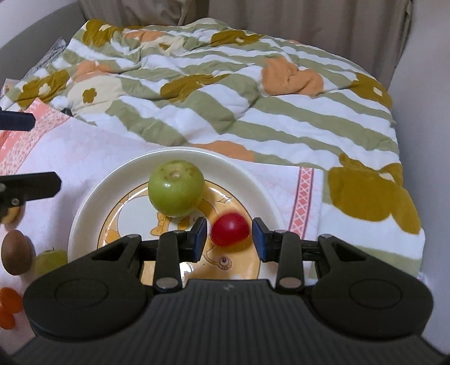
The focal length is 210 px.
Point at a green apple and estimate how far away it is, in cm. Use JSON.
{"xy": [176, 191], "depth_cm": 16.7}
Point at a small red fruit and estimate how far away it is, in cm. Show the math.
Position in the image: (231, 233)
Edges: (210, 238), (247, 221)
Size in pixels = √((247 − 210)² + (238 − 221)²) = 41 px
Real size ≈ 3.4 cm
Distance from the camera = focal length × real size ÷ size in pixels = 210 × 3.4 ÷ 41 = 17.4 cm
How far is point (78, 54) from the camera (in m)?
0.78
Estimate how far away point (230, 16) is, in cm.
98.1
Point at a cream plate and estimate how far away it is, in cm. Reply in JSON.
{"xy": [87, 203], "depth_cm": 17.6}
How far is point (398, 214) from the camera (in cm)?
27.2
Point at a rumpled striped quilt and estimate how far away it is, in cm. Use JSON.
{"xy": [225, 98], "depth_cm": 54.5}
